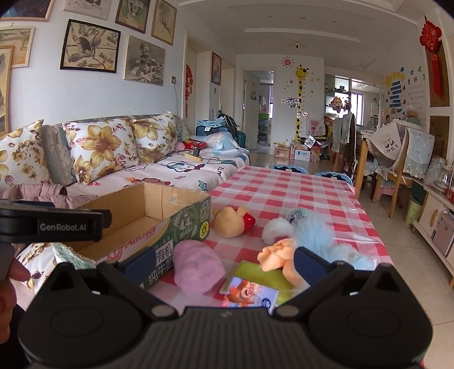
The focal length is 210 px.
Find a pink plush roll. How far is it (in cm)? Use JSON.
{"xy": [197, 265], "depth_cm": 28.2}
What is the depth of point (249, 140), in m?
4.71
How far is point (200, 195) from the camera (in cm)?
45.3
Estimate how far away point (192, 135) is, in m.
2.14
